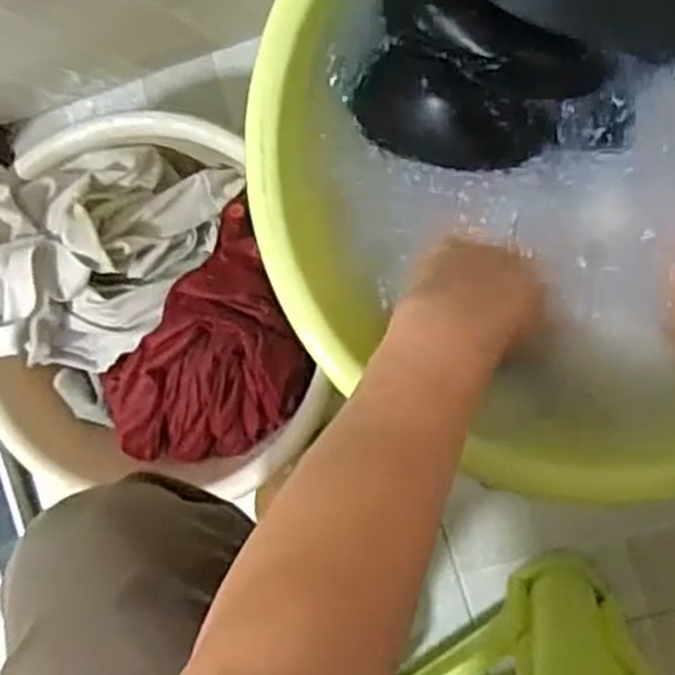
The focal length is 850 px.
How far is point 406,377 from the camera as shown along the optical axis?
0.37 m

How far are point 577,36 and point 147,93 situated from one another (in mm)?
483

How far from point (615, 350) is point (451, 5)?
201mm

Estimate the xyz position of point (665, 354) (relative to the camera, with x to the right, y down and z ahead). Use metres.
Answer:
(0.176, 0.009, 0.445)

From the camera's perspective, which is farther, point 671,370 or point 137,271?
point 137,271

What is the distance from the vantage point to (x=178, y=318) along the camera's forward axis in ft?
2.14

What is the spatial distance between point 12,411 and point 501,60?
50.0cm

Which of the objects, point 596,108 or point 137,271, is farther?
point 137,271

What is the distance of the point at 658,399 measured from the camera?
17.63 inches

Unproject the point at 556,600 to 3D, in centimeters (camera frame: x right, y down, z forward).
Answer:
(18.5, 21.9, 71.6)

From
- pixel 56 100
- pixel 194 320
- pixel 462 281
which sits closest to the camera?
pixel 462 281

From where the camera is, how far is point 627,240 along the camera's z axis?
44.3cm

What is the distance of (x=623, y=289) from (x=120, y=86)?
53.7 centimetres

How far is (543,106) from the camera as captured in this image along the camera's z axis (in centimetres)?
43.4

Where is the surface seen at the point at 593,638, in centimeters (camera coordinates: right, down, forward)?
(20.5, 23.8, 68.0)

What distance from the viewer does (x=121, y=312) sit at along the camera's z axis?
67.6cm

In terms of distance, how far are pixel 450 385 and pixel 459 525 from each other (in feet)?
1.43

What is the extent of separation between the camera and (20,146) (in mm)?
789

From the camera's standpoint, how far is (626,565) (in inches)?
29.93

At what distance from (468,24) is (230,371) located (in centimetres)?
34.7

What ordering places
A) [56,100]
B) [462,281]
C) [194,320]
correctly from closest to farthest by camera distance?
[462,281] < [194,320] < [56,100]

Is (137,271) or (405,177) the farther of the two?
(137,271)

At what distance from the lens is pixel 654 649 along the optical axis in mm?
747
